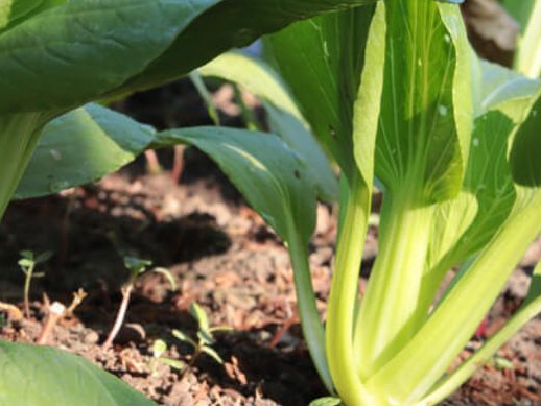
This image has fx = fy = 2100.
### Before I do anything, I need to know how wide the small weed sprout @ 127,289 is.
1.6 centimeters

### In this image, which is closer: the large green leaf @ 170,24 or the small weed sprout @ 127,289?
The large green leaf

### Please give distance of the small weed sprout @ 127,289 from the large green leaf @ 170,24.
17.2 centimeters

